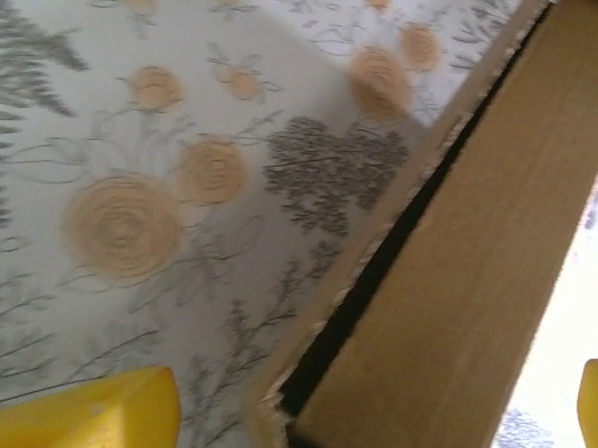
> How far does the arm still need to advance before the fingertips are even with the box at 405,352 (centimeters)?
2.6
